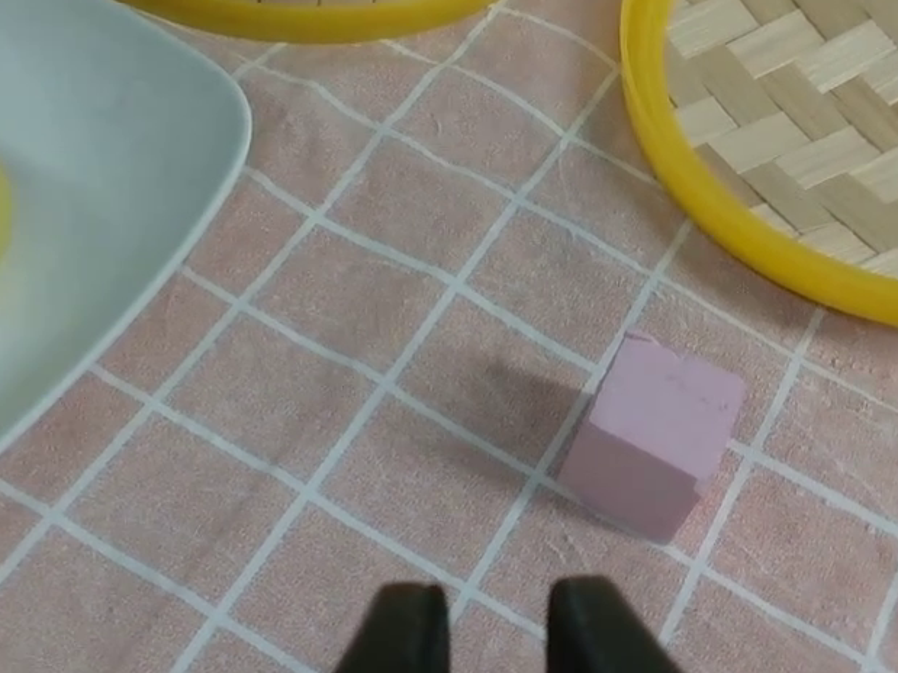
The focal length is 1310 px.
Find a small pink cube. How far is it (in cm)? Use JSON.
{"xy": [653, 434], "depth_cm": 32.4}
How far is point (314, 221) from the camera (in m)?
0.39
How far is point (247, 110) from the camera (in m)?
0.37
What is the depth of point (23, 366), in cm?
33.9
